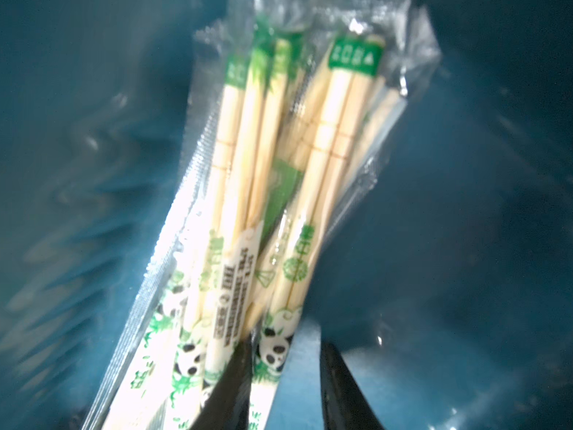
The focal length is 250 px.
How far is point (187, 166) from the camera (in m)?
0.073
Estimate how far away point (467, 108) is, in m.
0.063
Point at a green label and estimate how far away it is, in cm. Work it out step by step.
Pixel: (356, 55)
Edge pixels: (331, 51), (379, 60)
Size in the image = √((379 − 331)² + (60 − 51)²) = 49 px
True size ≈ 1.1 cm
Distance from the camera = focal length × true size / size in the image = 250 × 1.1 / 49 = 5.6 cm
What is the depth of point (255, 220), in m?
0.067
